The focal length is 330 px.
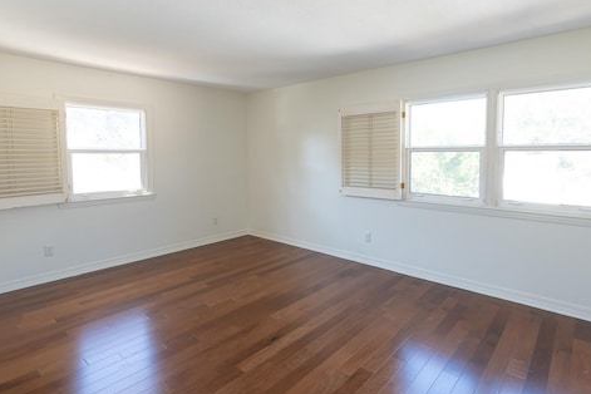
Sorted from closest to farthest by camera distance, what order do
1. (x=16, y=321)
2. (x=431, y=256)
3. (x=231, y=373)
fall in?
(x=231, y=373)
(x=16, y=321)
(x=431, y=256)

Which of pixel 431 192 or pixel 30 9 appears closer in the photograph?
pixel 30 9

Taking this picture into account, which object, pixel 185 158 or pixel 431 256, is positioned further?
pixel 185 158

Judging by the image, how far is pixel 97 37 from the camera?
2.86 meters

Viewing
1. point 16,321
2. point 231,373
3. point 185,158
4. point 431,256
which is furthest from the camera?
point 185,158

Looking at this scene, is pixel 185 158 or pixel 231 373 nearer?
pixel 231 373

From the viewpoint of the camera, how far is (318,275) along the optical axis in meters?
3.88

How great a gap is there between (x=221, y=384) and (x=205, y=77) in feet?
11.5

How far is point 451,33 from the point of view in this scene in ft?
8.72

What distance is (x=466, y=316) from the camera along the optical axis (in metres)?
2.84

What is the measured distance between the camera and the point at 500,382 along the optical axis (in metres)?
2.07

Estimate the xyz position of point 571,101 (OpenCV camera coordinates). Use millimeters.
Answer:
(2346, -815, 2634)

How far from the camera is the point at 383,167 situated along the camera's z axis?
3870mm

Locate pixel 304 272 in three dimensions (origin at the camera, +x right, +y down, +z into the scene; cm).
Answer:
(12, 87, 397)

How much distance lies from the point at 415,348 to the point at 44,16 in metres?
3.60

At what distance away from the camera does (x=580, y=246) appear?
2670 millimetres

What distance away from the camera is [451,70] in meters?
3.25

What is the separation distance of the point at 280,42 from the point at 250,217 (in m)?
3.45

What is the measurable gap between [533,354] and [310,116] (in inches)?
140

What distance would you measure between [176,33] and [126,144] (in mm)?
2071

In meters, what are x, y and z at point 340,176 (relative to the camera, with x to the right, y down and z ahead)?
(0.61, -0.28, 4.34)

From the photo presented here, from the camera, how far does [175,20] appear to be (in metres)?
2.48

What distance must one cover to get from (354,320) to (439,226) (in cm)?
142
